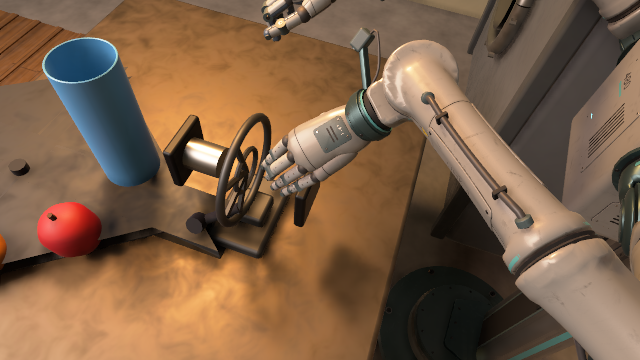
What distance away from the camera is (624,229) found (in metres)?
0.494

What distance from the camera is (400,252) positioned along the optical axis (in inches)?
68.48

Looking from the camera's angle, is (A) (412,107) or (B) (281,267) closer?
(A) (412,107)

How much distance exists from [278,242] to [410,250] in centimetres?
103.0

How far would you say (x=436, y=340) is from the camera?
140.7cm

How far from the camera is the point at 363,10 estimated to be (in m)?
2.721

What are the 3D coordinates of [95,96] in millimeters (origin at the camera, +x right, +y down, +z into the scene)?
(-353, -131, 650)

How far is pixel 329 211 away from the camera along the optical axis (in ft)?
2.947

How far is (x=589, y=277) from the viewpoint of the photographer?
0.934 feet

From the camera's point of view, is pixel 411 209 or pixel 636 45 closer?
pixel 636 45

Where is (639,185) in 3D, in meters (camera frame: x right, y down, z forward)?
(0.384, 0.007, 0.496)

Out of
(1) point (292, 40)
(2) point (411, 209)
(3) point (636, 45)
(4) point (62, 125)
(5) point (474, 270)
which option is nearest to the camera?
(3) point (636, 45)

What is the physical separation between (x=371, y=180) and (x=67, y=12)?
2.450 meters

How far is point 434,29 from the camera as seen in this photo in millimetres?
2661

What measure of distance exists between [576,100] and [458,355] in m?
0.880

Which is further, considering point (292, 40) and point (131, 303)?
point (292, 40)

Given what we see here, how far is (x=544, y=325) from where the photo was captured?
101.6 cm

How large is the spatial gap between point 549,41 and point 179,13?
101.5 centimetres

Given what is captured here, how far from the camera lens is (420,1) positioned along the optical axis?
9.212 feet

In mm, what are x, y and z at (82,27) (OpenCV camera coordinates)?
(-1387, -890, 2408)

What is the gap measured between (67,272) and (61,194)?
158 mm

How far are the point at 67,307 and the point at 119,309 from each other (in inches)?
3.60

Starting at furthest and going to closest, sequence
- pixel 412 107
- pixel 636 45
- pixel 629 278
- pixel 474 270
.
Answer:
pixel 474 270, pixel 636 45, pixel 412 107, pixel 629 278
